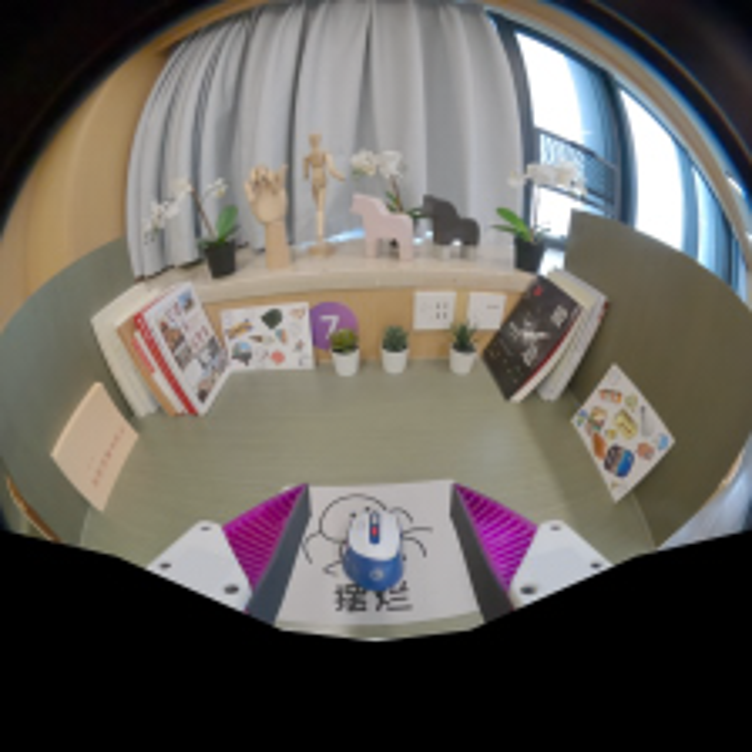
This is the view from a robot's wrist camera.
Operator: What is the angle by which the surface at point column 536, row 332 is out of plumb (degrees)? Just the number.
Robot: 27
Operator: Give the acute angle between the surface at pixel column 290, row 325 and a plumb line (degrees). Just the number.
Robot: 11
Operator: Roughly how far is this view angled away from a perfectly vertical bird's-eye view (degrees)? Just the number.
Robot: 54
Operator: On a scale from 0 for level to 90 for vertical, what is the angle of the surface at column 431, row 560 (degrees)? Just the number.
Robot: 0
